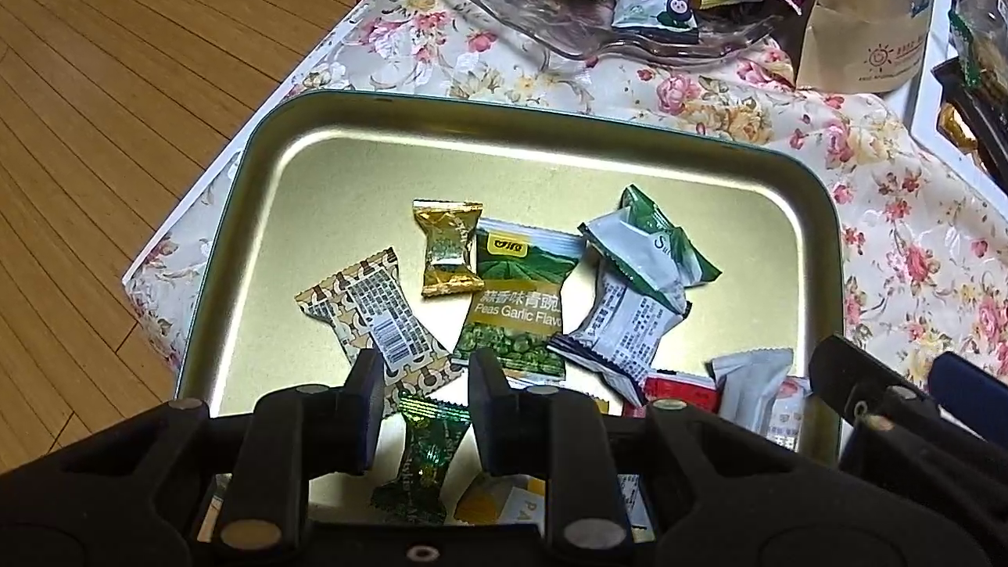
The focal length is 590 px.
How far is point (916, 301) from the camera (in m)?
0.243
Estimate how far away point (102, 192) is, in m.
0.657
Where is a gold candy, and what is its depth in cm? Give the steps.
Location: (448, 246)
Edge pixels: (447, 297), (448, 202)
Apparent span = √((448 - 447)² + (297 - 202)²) = 95 px
Actual span ≈ 4.6 cm
Depth = focal length · actual span / apparent span = 590 · 4.6 / 95 = 28.6 cm
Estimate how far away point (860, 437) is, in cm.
8.2
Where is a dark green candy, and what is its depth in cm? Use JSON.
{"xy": [422, 454], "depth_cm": 23.0}
